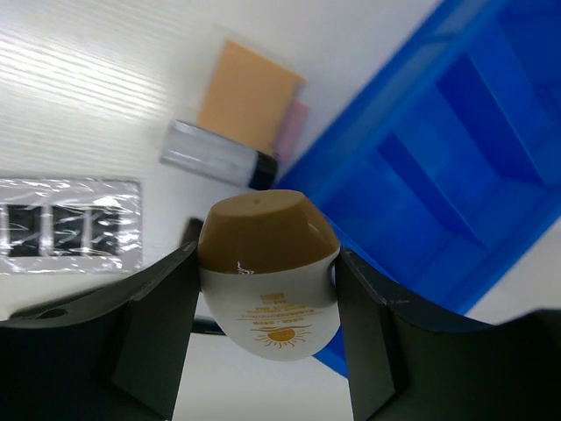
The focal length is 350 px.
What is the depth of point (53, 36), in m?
0.237
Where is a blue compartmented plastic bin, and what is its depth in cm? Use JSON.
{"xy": [456, 176], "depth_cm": 36.2}
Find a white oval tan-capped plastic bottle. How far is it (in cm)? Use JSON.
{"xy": [267, 254], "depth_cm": 12.1}
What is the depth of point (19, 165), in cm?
25.6
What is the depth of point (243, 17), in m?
0.265
